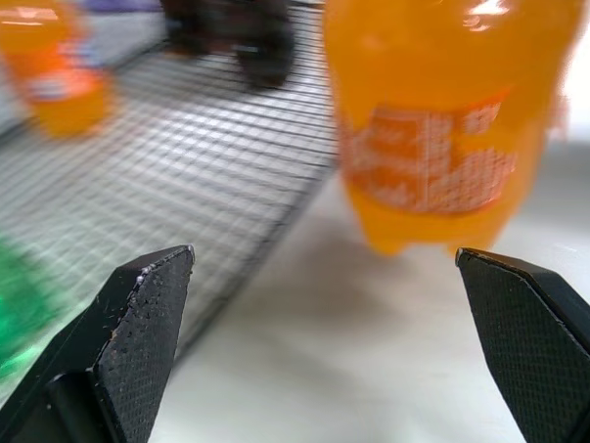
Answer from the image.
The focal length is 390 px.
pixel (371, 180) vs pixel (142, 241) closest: Pixel (371, 180)
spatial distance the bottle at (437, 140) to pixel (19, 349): 19 centimetres
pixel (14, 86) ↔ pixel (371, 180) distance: 27 centimetres
